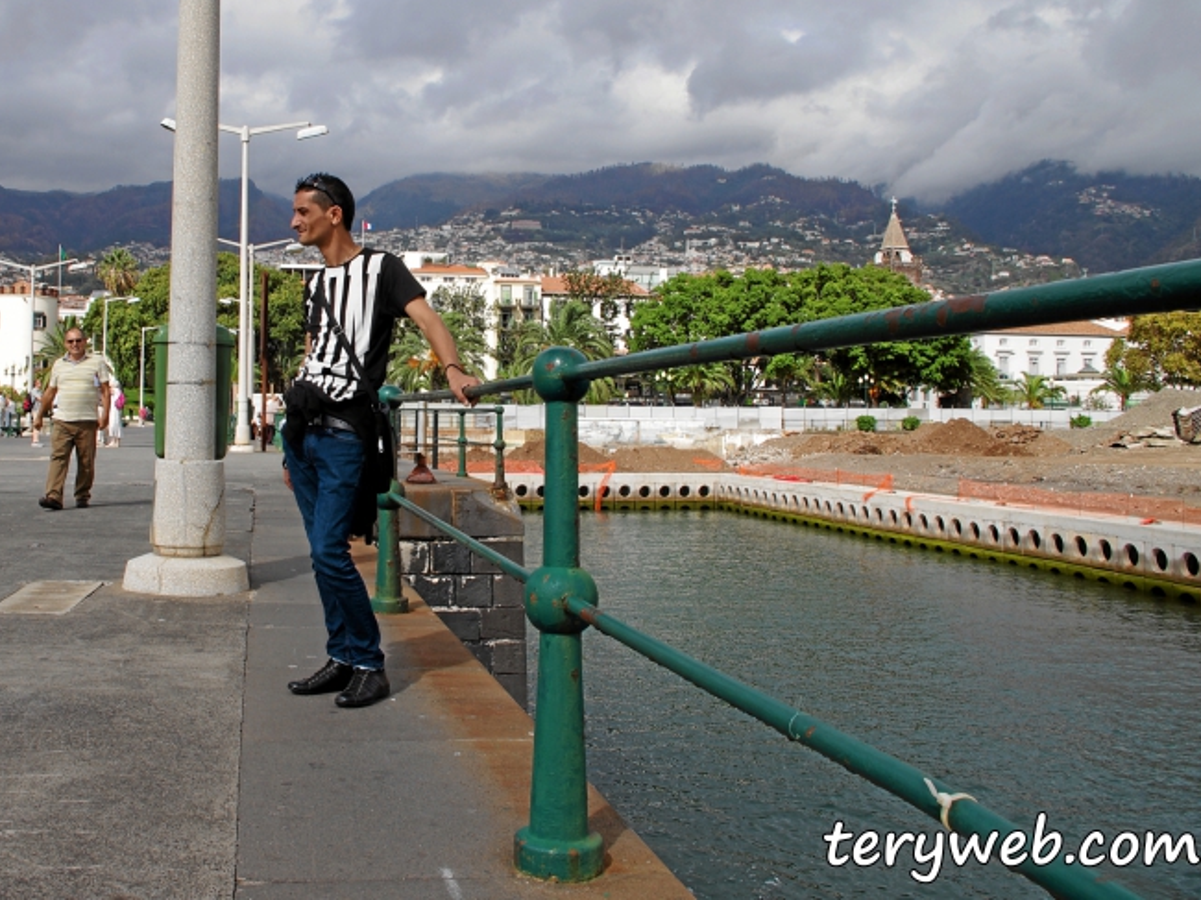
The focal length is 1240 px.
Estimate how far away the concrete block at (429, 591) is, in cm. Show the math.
Opposite edges: (405, 581), (455, 581)
True span ≈ 36.9 cm
Span in pixels = 455 − 405 = 50 px
Depth = focal length × true span ÷ span in pixels = 1240 × 36.9 ÷ 50 = 915.1 cm
